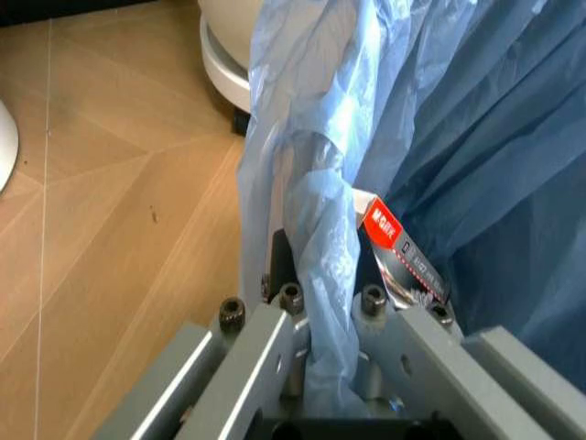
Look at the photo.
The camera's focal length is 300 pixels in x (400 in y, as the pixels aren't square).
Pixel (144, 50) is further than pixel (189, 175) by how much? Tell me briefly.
0.153 meters, approximately.

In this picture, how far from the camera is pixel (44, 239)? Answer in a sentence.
Pixel (44, 239) sits about 0.533 meters away.

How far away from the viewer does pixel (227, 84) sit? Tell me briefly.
Approximately 0.605 meters.

